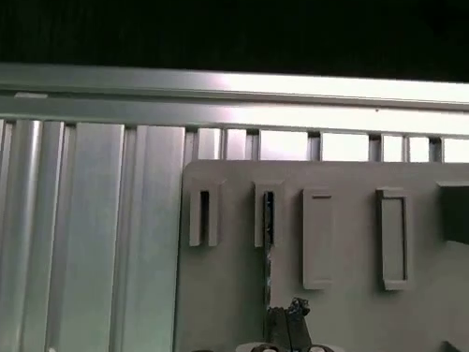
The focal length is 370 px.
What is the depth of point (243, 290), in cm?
22.7
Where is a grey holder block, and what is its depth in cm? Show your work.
Pixel: (394, 204)
Opposite edges: (393, 189), (397, 290)
Apparent span = √((397 - 393)² + (290 - 189)²) = 101 px
Physical span ≈ 5.9 cm
Depth = focal length · physical span / apparent span = 370 · 5.9 / 101 = 21.6 cm
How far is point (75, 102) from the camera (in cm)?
23.8
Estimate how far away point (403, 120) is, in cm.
24.2
